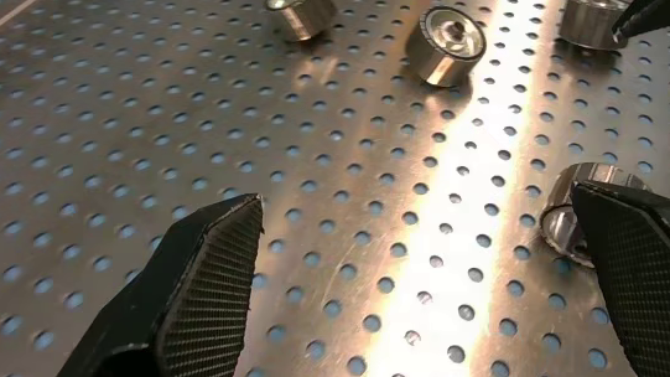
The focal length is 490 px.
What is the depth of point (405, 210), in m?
0.23
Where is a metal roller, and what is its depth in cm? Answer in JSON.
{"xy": [446, 46], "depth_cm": 26.2}
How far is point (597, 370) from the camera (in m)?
0.18
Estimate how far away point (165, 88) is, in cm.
27.5
